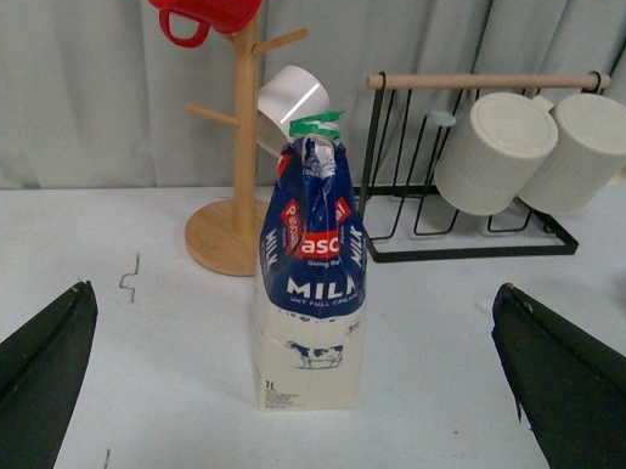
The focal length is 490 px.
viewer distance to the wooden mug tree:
52 cm.
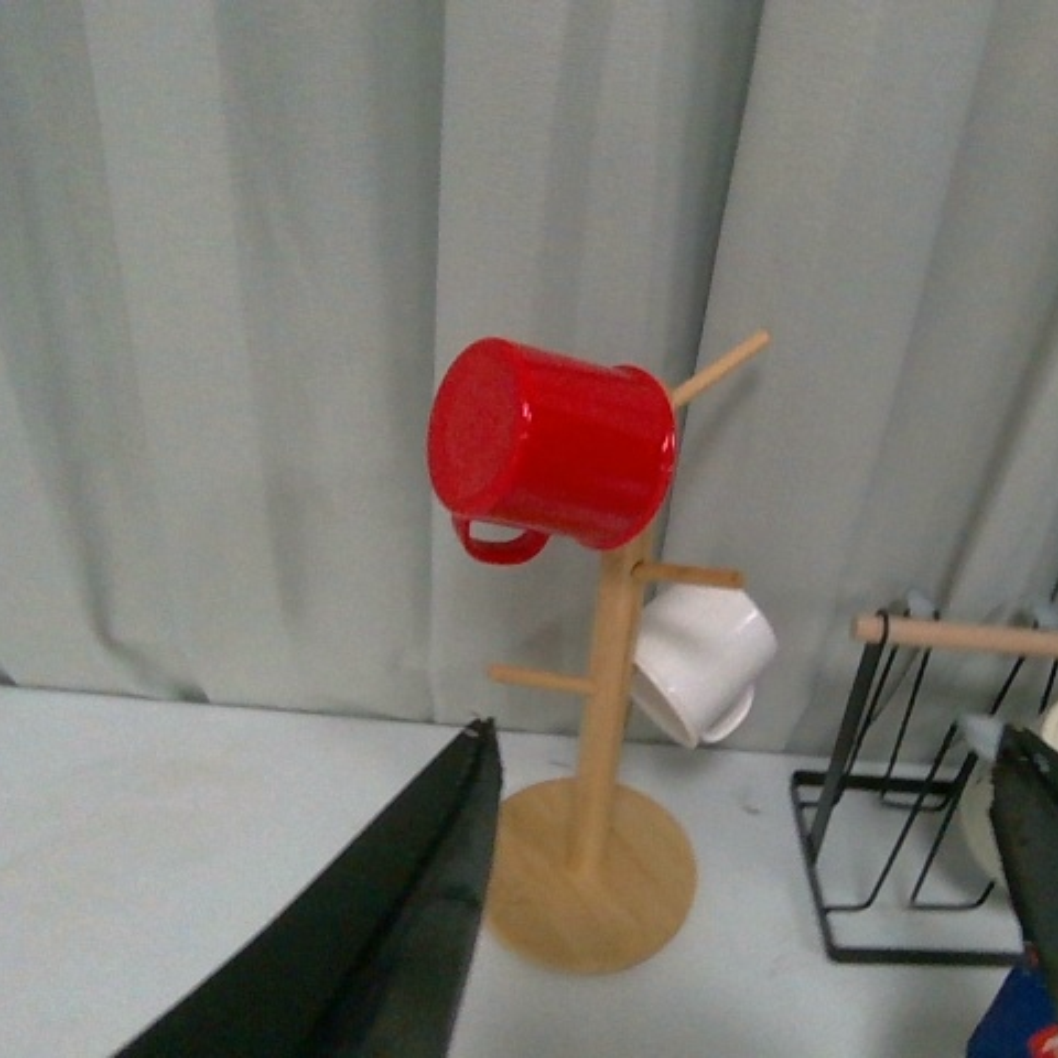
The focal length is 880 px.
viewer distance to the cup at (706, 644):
43 cm.
